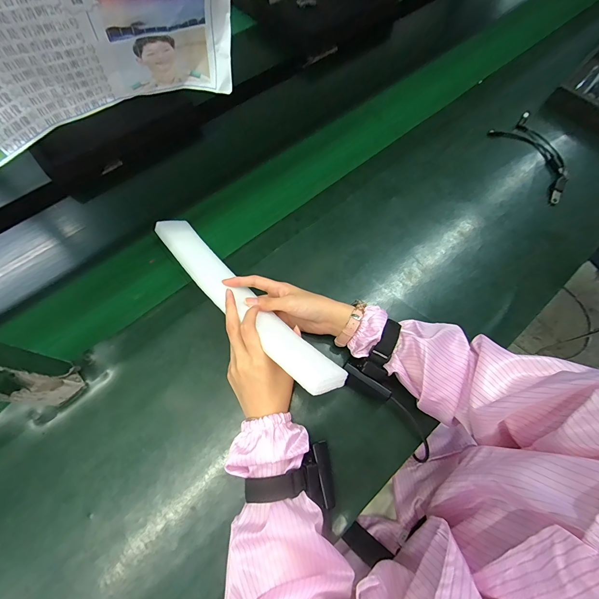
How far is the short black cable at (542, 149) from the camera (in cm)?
59.2
